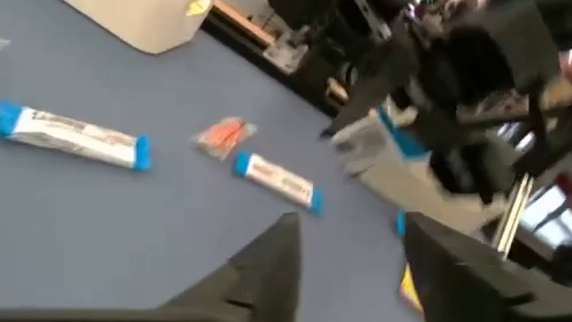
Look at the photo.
What's the z-distance of the table at pixel [342, 229] from the camera, in inches? Digits only. 14.5
In this picture, how far from the camera is the spot at pixel [100, 117], in inches? Digits only. 11.9
closer one? the spot at pixel [413, 305] / the spot at pixel [334, 86] spot at pixel [413, 305]
What is the distance between the table at pixel [342, 229] and the spot at pixel [295, 71], measured point to point, in inches? Digits only. 11.6
Pick the farther one: the spot at pixel [295, 71] or the spot at pixel [383, 63]. spot at pixel [295, 71]
What is the distance between the spot at pixel [334, 86] and the spot at pixel [383, 63], measured point to point, in inches? Digits only. 14.1
